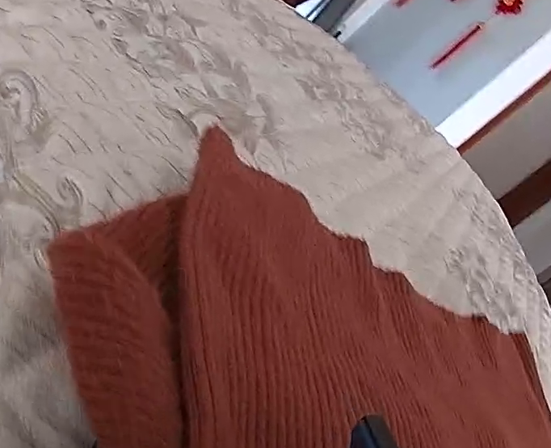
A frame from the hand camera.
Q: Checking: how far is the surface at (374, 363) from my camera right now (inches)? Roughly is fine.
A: Looks like 7 inches.
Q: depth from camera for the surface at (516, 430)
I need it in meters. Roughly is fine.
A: The depth is 0.25 meters.
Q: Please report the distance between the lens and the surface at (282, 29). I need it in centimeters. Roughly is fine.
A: Looks like 49 centimeters.
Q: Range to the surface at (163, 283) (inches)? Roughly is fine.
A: 5 inches.
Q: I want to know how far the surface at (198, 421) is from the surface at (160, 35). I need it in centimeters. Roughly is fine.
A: Roughly 25 centimeters in a straight line.
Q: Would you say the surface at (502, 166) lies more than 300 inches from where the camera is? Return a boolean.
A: false
